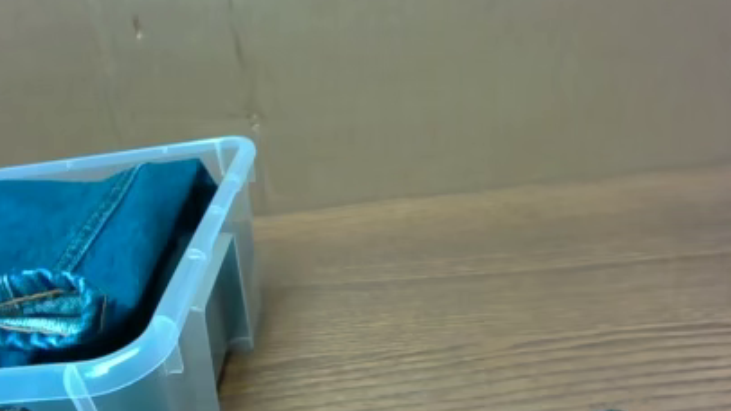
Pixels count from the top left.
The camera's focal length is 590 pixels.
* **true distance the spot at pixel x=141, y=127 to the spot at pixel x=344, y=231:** 247 millimeters.
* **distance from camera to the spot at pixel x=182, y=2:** 567 millimeters.
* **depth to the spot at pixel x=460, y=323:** 434 millimeters.
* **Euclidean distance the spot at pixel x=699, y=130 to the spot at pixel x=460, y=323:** 374 millimeters.
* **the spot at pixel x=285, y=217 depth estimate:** 642 millimeters.
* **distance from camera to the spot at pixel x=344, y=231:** 593 millimeters.
